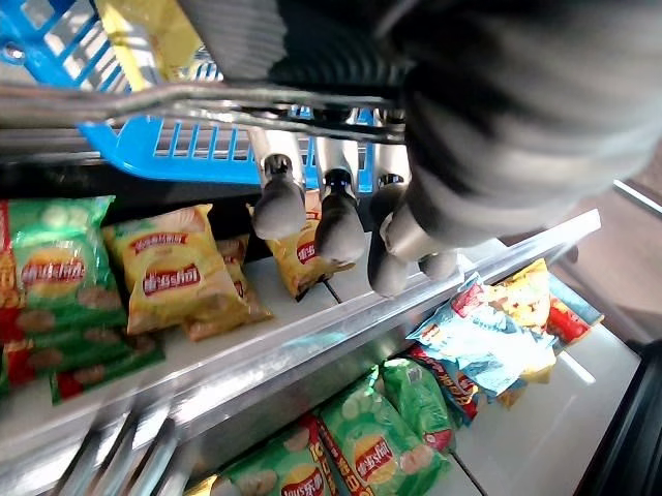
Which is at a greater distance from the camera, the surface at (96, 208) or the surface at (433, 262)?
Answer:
the surface at (96, 208)
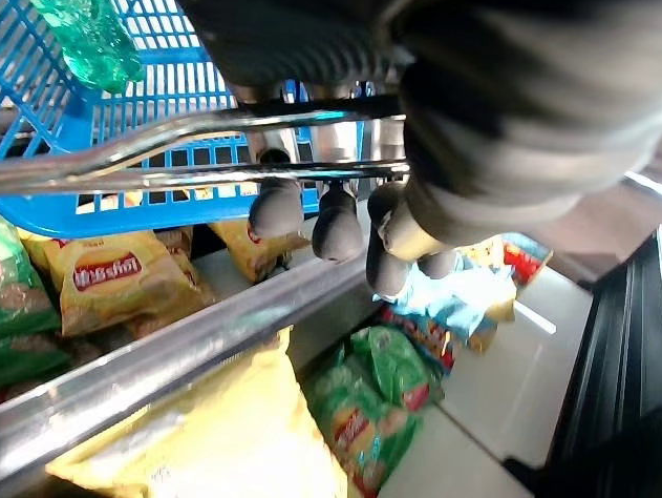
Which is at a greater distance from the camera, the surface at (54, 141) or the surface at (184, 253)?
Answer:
the surface at (184, 253)
